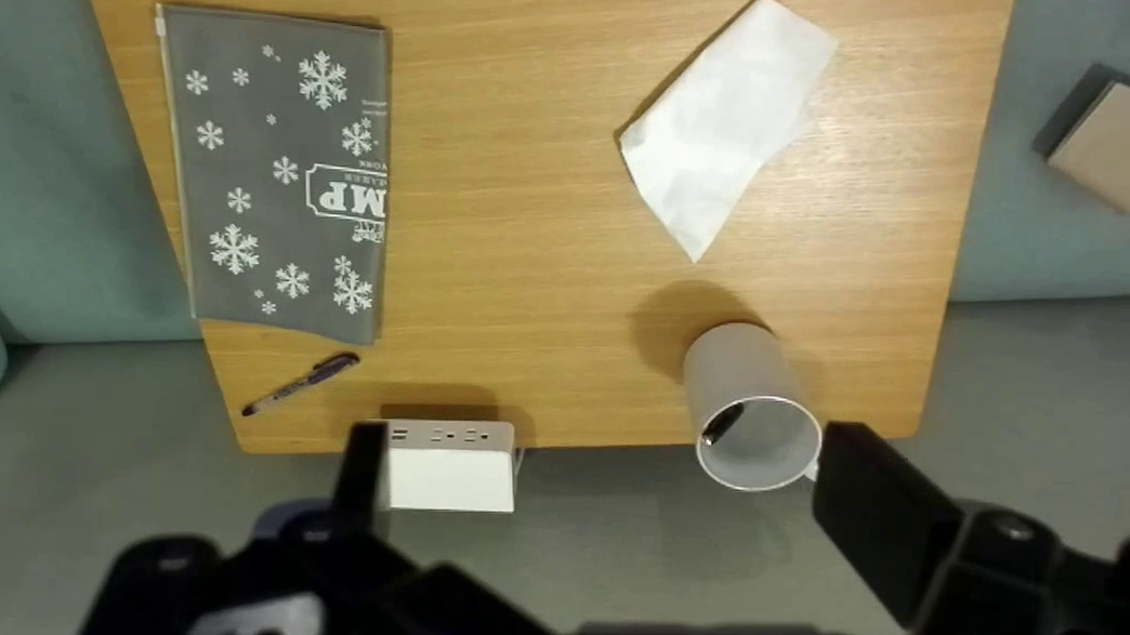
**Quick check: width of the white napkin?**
About 9.7cm across.

